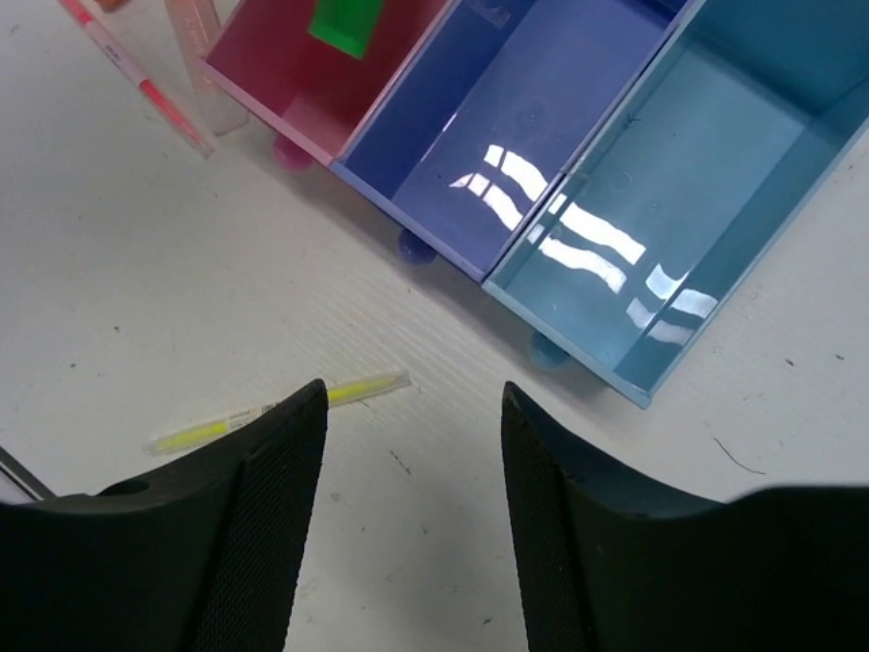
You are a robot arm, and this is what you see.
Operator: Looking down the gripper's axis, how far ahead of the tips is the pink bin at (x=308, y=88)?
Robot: approximately 7.7 inches
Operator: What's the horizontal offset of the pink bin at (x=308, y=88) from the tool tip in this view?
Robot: left by 2.4 inches
